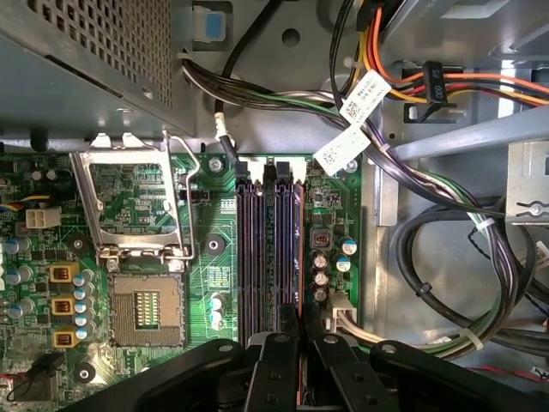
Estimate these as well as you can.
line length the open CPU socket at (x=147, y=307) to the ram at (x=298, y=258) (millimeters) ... 91
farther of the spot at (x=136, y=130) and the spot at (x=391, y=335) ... spot at (x=391, y=335)
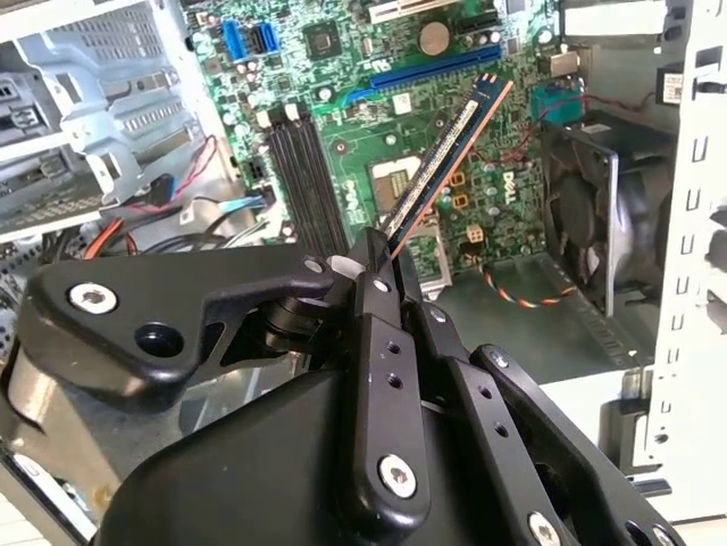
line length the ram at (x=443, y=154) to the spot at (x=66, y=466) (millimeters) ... 122
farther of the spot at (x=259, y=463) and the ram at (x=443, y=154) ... ram at (x=443, y=154)
